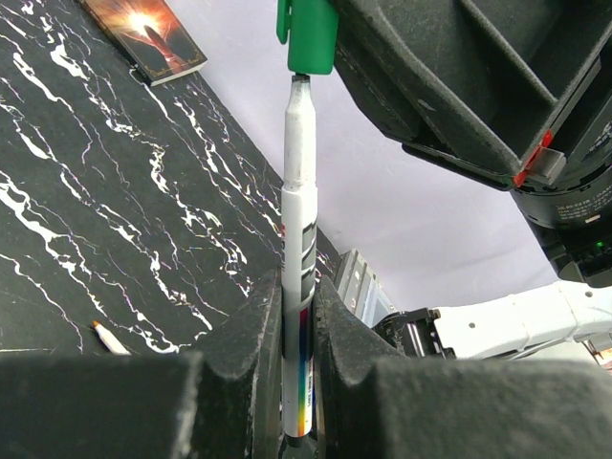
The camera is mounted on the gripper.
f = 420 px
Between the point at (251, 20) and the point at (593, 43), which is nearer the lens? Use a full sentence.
Of the point at (593, 43) and the point at (251, 20), the lower depth value goes to the point at (593, 43).
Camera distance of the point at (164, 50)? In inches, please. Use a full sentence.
Looking through the camera, the point at (164, 50) is about 22.1 inches away.
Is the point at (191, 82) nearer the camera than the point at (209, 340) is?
no
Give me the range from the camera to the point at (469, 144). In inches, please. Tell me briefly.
The depth of the point at (469, 144) is 4.7 inches.
